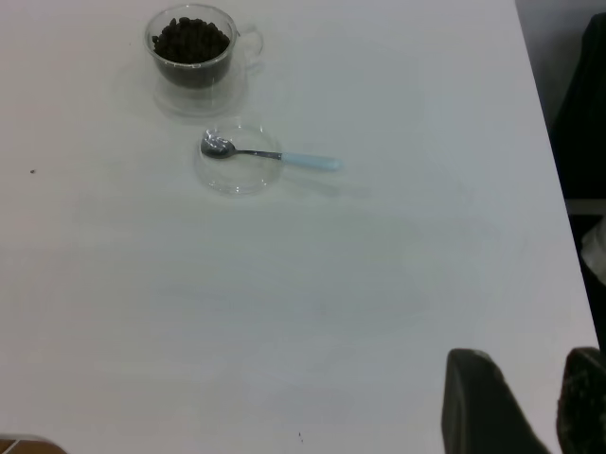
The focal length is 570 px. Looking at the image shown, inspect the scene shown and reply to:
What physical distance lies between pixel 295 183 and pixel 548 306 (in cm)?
25.0

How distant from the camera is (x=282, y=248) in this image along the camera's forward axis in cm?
51.7

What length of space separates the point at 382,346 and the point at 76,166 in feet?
1.076

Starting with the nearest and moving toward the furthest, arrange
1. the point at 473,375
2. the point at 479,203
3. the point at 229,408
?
the point at 473,375 → the point at 229,408 → the point at 479,203

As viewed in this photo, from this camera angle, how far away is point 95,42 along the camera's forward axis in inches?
24.87

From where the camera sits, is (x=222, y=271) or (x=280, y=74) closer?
(x=222, y=271)

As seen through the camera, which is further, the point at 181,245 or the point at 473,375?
the point at 181,245

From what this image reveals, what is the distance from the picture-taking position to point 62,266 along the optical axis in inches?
19.58

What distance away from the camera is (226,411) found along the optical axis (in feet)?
1.454

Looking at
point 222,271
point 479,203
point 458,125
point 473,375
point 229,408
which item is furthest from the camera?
point 458,125

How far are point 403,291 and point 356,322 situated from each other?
0.169 ft

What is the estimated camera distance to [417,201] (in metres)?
0.548

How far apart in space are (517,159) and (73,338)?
1.455 ft

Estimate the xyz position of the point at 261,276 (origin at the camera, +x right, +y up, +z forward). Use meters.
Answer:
(-0.031, -0.039, 0.502)

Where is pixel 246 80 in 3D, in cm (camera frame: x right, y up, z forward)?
(-5.4, 16.2, 61.6)

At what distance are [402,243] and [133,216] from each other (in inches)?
9.68

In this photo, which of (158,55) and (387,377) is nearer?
(387,377)

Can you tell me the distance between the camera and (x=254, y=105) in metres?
0.599

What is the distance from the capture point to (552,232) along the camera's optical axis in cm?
53.7

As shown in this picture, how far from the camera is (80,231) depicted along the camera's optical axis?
0.515 metres

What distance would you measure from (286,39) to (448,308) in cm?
35.2

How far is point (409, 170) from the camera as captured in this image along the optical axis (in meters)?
0.566

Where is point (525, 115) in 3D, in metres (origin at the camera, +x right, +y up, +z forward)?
(0.239, 0.122, 0.608)
